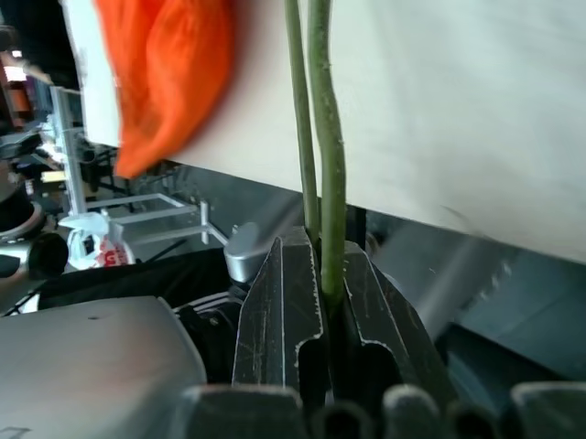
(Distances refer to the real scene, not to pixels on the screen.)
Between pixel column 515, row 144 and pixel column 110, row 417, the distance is 26 cm.
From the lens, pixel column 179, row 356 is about 28 cm away.
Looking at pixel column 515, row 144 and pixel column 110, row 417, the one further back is pixel column 110, row 417.
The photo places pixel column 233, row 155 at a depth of 25 cm.
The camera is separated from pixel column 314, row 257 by 7 cm.
